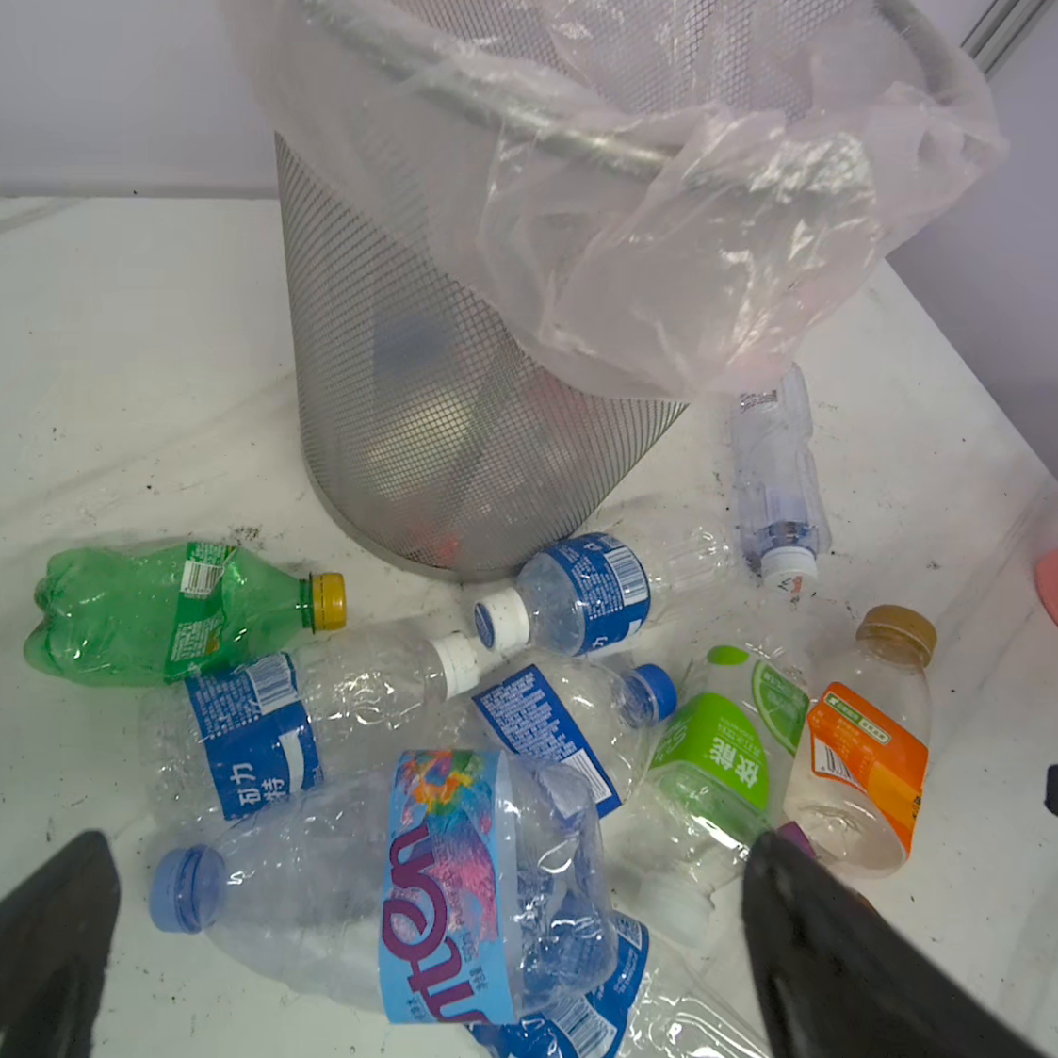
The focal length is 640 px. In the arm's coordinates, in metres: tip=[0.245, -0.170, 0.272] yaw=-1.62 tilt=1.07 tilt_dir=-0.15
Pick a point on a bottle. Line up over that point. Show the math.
Bottle: pixel (407, 892)
Spot straight below the gripper: (342, 939)
Gap right in the image: about 0.022 m
Gap up in the image: about 0.013 m
Image right, in the arm's axes = (cos(yaw), sin(yaw)) = (cos(-1.62), sin(-1.62)) = (-0.049, -0.999)
Image up, in the arm's axes = (-sin(yaw), cos(yaw)) = (0.999, -0.049)
Move = gap right * image right + gap up * image up = 0.022 * (-0.049, -0.999) + 0.013 * (0.999, -0.049) = (0.012, -0.023) m
Target = tip + move = (0.245, -0.170) + (0.012, -0.023) = (0.257, -0.193) m
Distance to move = sqrt(0.012^2 + (-0.023)^2) = 0.026 m
Lined up before the move (within 0.02 m)? 0.026 >= 0.02, so no
